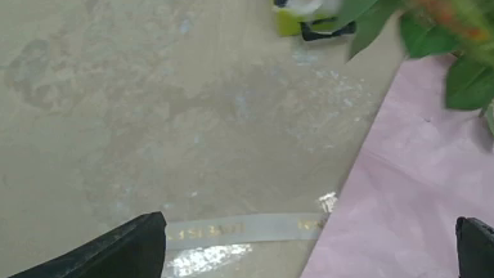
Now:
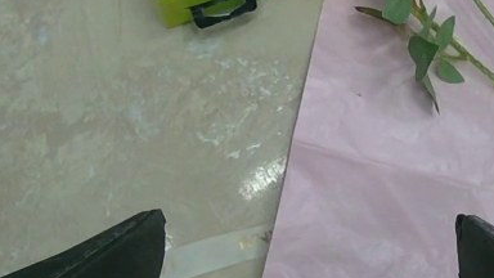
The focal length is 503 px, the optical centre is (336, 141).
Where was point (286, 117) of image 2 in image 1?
[360, 128]
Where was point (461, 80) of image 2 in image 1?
out of view
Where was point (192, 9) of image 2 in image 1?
[302, 24]
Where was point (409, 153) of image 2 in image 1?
[462, 181]
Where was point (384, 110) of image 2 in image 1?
[447, 138]
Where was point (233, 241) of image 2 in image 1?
[294, 220]
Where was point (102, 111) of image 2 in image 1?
[215, 93]
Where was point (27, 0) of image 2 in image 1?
out of view
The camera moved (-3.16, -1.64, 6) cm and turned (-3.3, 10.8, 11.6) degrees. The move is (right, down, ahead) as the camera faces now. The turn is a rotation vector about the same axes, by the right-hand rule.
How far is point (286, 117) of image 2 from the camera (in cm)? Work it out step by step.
Match in image 1: (360, 128)
Lens distortion: small
Without the rotation = (360, 128) rotated by (3.3, -10.8, -11.6) degrees = (259, 104)
Parallax in x = 259 - 286 = -27 px
Pixels from centre = 259 - 336 = -77 px
Depth = (focal length * move right - pixels from centre * move ahead) / parallax = (503 * (-3.16) - (-77) * 6) / (-27) = (-1589.48 - (-462)) / (-27) = -1127.48 / (-27) = 41.8 cm
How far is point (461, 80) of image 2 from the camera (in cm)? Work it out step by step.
Match in image 1: out of view, so can't triangulate
Estimated depth ≈ 45.5 cm
